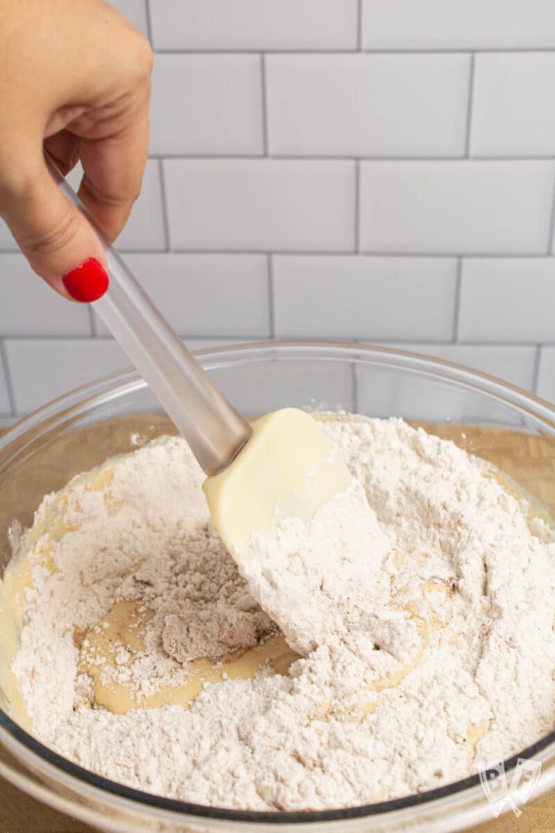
### Would a ruler show the white spatula head as wider than 100 millimetres?
no

### Compute the real length of the white subway tile at column 368, row 105. (Unit: millimeters) No need to be exact. Say it as you would aloud.
one hundred thirty-one millimetres

### From this photo, how wide is the silicone spatula at column 216, row 428? (Unit: millimeters) No need to be exact. Say it as you would aloud.
fifty-one millimetres

### How far is the white spatula head from me, looking through this camera? (Unit: millimeters) No need to be exact. Say it as you would aloud.
five hundred seventy-one millimetres

### What's the depth of the silicone spatula at column 216, row 428 in this frame? (Unit: millimeters) No need to be exact. Say it as you would aloud.
five hundred sixty-five millimetres

